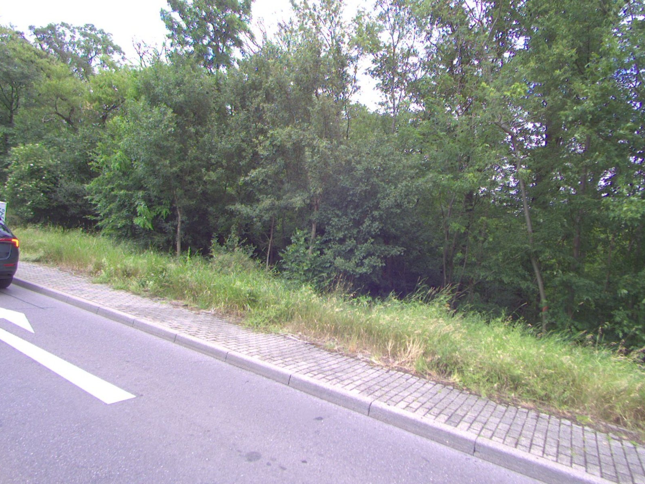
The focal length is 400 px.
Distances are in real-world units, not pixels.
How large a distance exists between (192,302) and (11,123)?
22.6 meters

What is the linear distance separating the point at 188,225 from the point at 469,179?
439 inches

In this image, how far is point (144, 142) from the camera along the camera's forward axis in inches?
561

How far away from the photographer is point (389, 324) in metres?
5.93

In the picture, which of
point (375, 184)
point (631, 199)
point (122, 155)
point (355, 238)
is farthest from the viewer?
point (122, 155)

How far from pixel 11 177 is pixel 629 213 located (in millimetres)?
23416

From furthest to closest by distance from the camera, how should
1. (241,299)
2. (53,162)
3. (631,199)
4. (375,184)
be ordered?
(53,162)
(375,184)
(631,199)
(241,299)

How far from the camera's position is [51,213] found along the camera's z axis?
2072 cm

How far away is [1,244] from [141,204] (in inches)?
346

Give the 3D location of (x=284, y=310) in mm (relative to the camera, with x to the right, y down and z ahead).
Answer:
(-627, 1094, 6607)

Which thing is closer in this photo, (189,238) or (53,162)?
(189,238)

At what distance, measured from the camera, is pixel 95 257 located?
33.0ft

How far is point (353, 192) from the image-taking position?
11324 mm

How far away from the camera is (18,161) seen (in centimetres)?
2051

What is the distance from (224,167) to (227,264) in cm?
403

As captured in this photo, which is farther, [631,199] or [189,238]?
[189,238]

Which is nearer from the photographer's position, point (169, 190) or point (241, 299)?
point (241, 299)

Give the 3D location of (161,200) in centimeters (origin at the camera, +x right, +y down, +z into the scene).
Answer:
(-732, -182, 1854)

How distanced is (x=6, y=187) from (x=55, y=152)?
3894 mm

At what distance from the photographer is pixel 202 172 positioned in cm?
1504

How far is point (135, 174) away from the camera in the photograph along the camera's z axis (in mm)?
16296

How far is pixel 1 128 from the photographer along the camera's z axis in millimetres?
21012

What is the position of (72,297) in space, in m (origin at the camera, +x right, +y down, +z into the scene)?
(-4.41, 0.94, 7.25)
